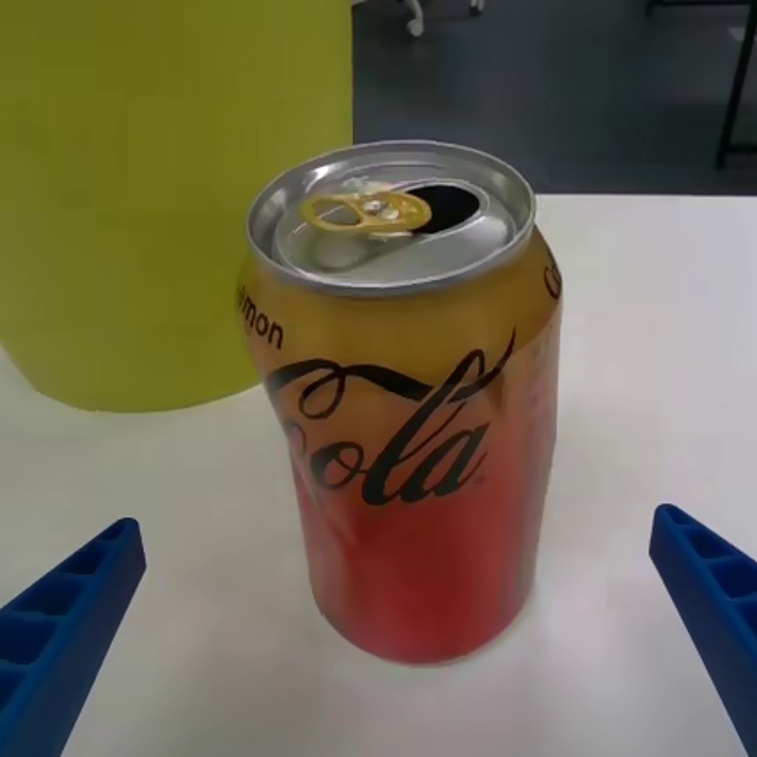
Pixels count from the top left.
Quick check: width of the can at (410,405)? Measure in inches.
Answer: Roughly 2.1 in.
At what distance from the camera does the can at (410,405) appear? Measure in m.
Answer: Roughly 0.117 m.
